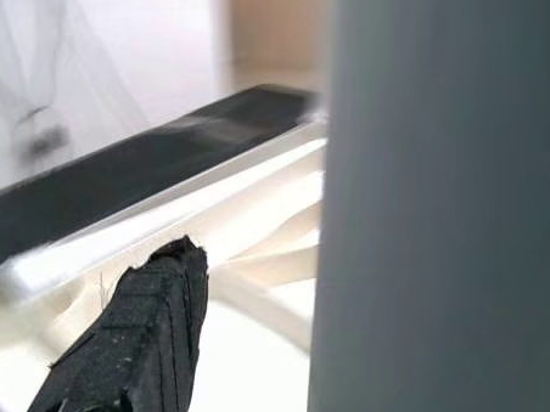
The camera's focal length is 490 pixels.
[request] Relative to the camera, is the spot at (166, 300) farther off than the spot at (544, 106)?
[reply] yep
[request] please estimate depth for the spot at (531, 331)
I need it in mm.
[reply] approx. 59 millimeters
[request] what is distance of the spot at (77, 353) to the camera
I need it in mm.
[reply] approx. 74 millimeters
[request] is the spot at (494, 163) closer than 30 millimeters to the camera
[reply] nope
[request] Depth estimate for the spot at (133, 340), please. I need it in mm.
[reply] approx. 72 millimeters
[request] Distance of the spot at (546, 207) from the lens (mm)?
[reply] approx. 57 millimeters
[request] Please give distance of the spot at (166, 300) from the spot at (77, 353). I need it in mm.
[reply] approx. 15 millimeters
[request] Judging from the image, how far is the spot at (494, 163) from the spot at (546, 207) (mm)?
[reply] approx. 8 millimeters
